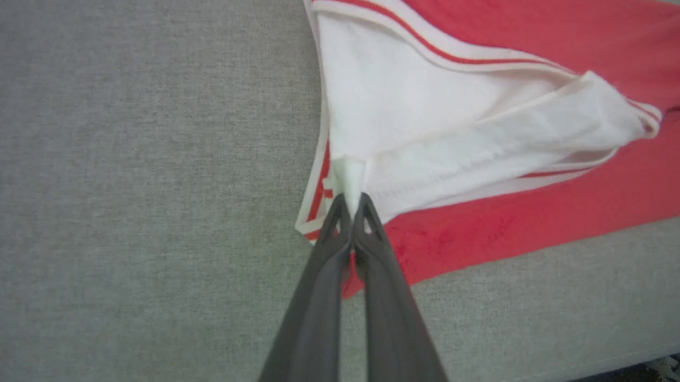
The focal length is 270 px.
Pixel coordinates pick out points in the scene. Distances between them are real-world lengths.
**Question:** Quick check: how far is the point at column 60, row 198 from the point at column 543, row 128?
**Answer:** 21.7 centimetres

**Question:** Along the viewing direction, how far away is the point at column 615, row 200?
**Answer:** 13.8 centimetres

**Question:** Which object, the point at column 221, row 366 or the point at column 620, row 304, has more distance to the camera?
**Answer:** the point at column 620, row 304

